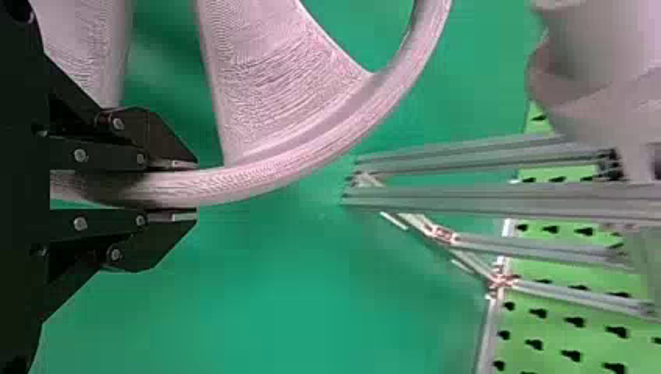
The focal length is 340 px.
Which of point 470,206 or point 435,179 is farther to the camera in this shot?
point 435,179

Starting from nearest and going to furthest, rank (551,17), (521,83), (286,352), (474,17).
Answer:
1. (551,17)
2. (286,352)
3. (474,17)
4. (521,83)

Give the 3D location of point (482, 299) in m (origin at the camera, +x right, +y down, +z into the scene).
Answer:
(0.263, 0.192, 0.586)

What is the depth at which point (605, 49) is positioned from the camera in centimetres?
11.8

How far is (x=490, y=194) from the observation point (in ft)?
0.82

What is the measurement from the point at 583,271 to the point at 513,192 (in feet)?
1.39

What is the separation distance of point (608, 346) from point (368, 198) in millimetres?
440

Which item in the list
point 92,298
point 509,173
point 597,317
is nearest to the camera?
point 92,298

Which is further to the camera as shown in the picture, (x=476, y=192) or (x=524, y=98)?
(x=524, y=98)

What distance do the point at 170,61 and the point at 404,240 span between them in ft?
1.09

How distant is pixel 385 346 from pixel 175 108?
35.6cm

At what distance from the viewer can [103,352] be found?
224 millimetres

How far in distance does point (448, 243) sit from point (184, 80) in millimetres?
361

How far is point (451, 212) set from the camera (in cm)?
27.5

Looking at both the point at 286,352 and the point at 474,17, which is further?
the point at 474,17

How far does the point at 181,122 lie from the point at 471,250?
363 millimetres

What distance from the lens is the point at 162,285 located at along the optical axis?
9.81 inches

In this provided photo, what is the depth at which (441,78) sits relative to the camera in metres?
0.51

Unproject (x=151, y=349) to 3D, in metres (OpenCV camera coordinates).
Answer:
(-0.132, 0.117, 0.243)

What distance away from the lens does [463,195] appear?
0.27 meters

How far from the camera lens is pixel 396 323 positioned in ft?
1.41

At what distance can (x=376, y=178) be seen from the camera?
36.6cm

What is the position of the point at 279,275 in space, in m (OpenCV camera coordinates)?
(-0.049, 0.080, 0.317)
